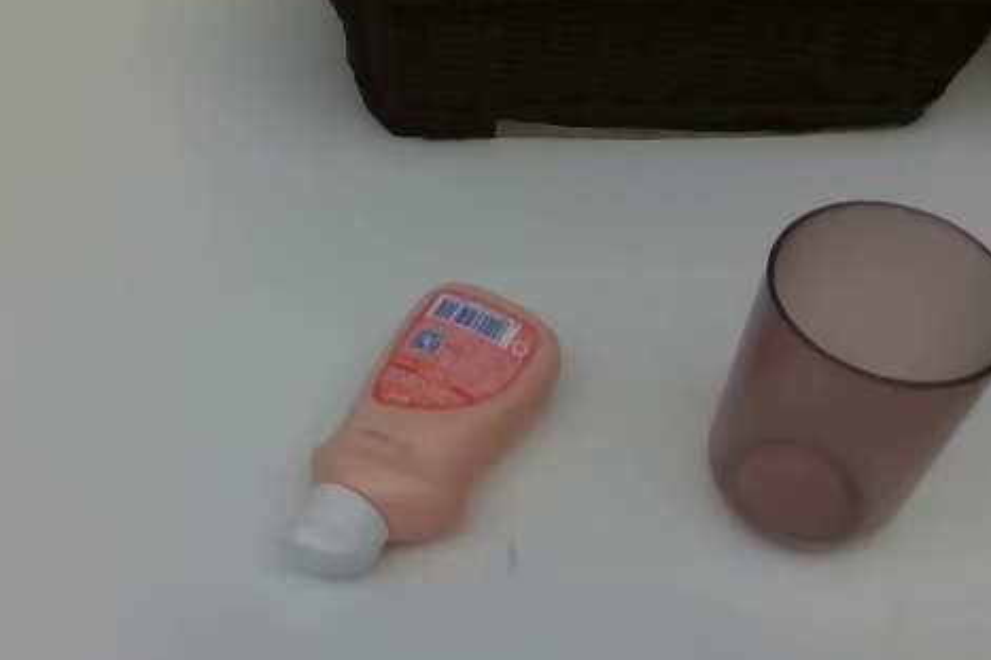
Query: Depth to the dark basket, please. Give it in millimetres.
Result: Depth: 472mm.
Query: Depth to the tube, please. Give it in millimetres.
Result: Depth: 414mm.
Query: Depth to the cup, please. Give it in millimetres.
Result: Depth: 346mm.
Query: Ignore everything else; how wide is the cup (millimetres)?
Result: I'd put it at 68mm.
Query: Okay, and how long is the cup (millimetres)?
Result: About 111mm.
